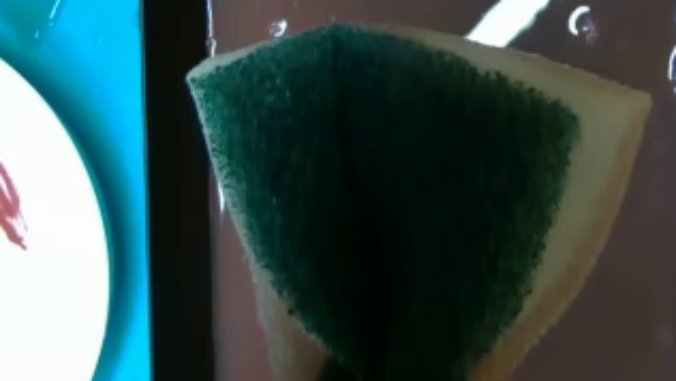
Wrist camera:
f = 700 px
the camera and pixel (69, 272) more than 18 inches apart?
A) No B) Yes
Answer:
A
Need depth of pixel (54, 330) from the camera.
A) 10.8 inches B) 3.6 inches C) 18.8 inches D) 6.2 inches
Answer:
A
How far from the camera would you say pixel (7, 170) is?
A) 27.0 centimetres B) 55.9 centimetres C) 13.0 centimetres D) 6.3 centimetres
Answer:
A
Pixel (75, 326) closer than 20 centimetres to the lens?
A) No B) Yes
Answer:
A
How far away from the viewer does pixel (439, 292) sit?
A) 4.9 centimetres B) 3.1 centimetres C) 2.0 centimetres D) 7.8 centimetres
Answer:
D
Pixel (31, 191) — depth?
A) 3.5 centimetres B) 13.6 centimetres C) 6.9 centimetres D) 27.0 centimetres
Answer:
D
